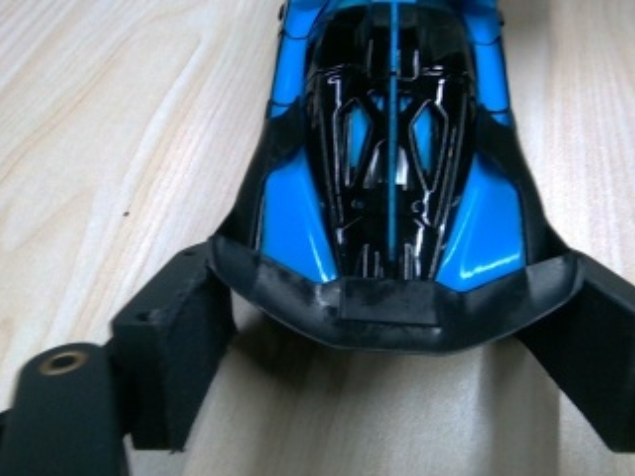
Tell me the distance between point column 374, row 391 and point column 516, row 365. Answer in meters.

about 0.034m

Need depth of point column 312, row 229 from the camera. Answer in meters.

about 0.078m

In terms of distance from the camera, by what margin does point column 542, row 405 exceed point column 590, row 367? Answer in meters.

about 0.025m

